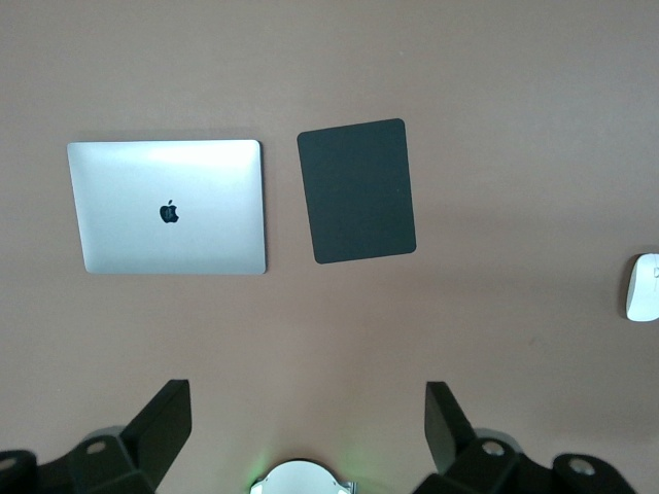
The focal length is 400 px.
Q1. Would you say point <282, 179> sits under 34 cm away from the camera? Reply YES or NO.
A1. NO

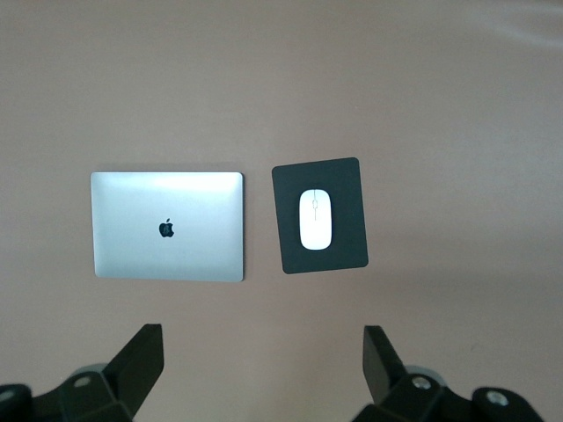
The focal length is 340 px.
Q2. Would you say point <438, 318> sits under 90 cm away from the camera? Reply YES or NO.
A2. YES

